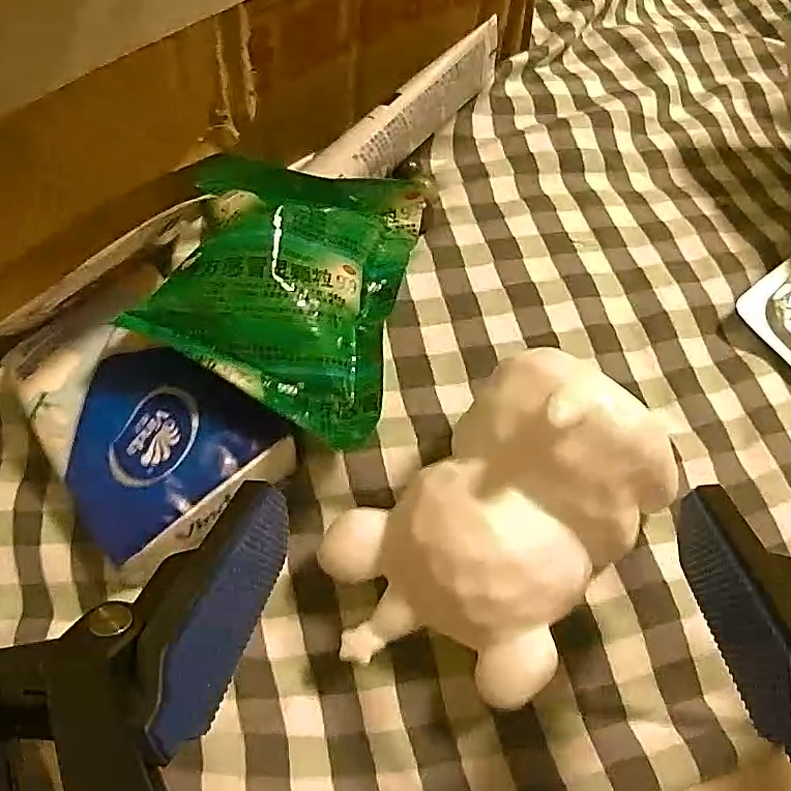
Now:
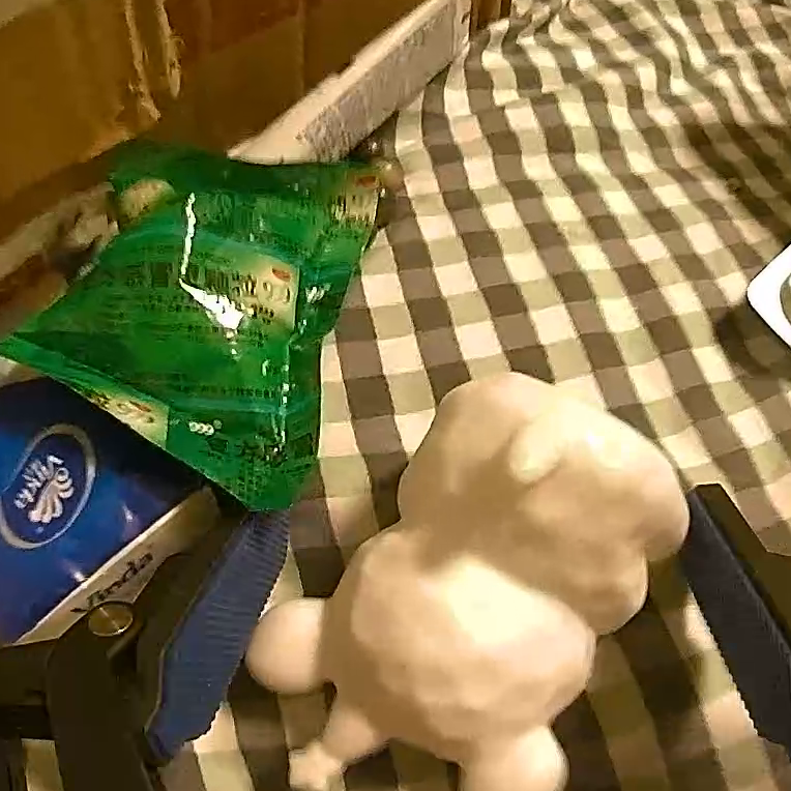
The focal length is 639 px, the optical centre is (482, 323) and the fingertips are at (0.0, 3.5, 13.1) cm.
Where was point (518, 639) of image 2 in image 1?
[537, 549]
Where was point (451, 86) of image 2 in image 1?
[479, 112]
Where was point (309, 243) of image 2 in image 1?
[368, 246]
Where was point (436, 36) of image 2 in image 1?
[468, 71]
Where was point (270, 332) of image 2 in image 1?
[343, 315]
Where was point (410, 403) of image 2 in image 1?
[447, 377]
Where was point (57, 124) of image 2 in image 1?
[156, 141]
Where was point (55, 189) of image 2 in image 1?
[148, 195]
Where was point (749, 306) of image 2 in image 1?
[736, 315]
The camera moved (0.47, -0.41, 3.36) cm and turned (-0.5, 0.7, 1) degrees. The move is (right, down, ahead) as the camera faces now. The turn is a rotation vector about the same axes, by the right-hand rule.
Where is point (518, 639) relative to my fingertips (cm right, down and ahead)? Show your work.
Match in image 1: (537, 549)
Lens distortion: too large to triangulate
Depth by eye: about 8.2 cm
Right of the camera: about 0.5 cm
Down from the camera: about 4.4 cm
From the fingertips = (right, down, depth) - fingertips = (0.5, 4.4, 8.2) - (0.0, 3.5, 13.1) = (0.5, 0.9, -4.9) cm
Is that point where the fingertips would close? maybe
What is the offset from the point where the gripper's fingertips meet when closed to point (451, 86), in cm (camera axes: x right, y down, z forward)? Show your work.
Match in image 1: (479, 112)
Lens distortion: too large to triangulate
Depth by eye: about 20.8 cm
Right of the camera: about -1.0 cm
Down from the camera: about -8.1 cm
From the fingertips = (right, down, depth) - fingertips = (-1.0, -8.1, 20.8) - (0.0, 3.5, 13.1) = (-1.0, -11.6, 7.7) cm
Is that point where the fingertips would close? no
